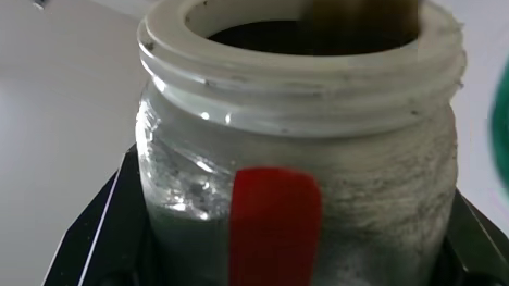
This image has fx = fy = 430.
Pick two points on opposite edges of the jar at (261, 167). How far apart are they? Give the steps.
True size ≈ 4.8 cm
Opposite edges: (140, 167), (456, 167)
Size in pixels = 456 − 140 = 316 px
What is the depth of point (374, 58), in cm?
5.5
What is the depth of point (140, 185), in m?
0.070
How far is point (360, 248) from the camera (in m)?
0.057
